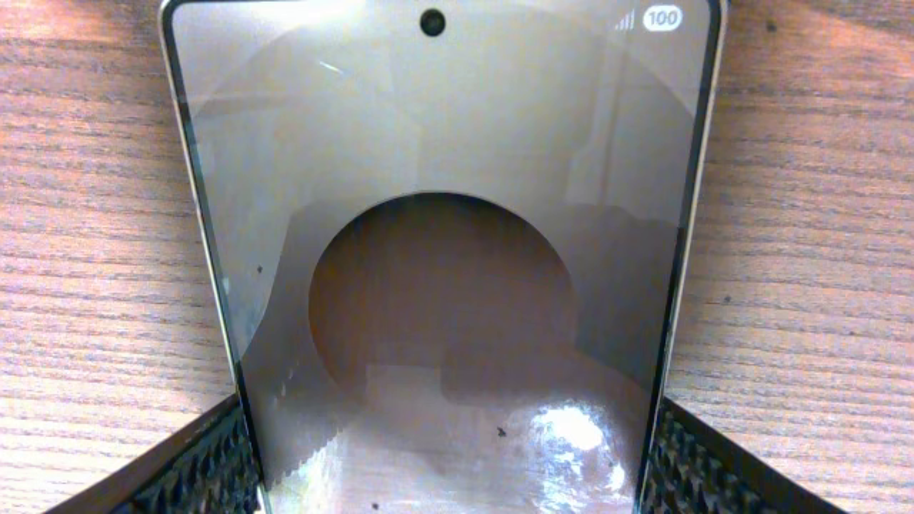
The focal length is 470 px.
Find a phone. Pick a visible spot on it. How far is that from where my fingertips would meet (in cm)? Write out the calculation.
Where the fingertips would meet: at (455, 422), depth: about 9.5 cm
Phone: at (446, 144), depth: about 7.4 cm
Ahead = object depth - fingertip depth = 7.4 - 9.5 = -2.1 cm
Right of the fingertips: about -0.1 cm
Down from the fingertips: about -5.2 cm
Straight-line distance = sqrt(ahead^2 + right^2 + down^2) = sqrt((-2.1)^2 + (-0.1)^2 + (-5.2)^2) = 5.6 cm
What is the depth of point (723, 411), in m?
0.096
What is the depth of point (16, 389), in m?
0.097
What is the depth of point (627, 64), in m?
0.069
